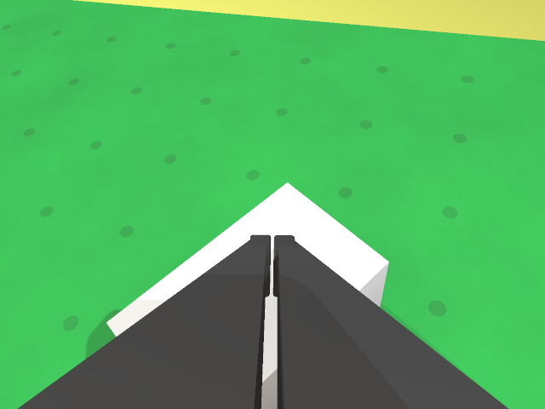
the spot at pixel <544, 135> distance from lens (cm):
22.0
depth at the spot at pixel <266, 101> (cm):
25.7
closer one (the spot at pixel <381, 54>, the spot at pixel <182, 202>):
spot at pixel <182, 202>
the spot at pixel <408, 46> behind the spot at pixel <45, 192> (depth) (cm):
4.0
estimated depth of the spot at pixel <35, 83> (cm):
29.3
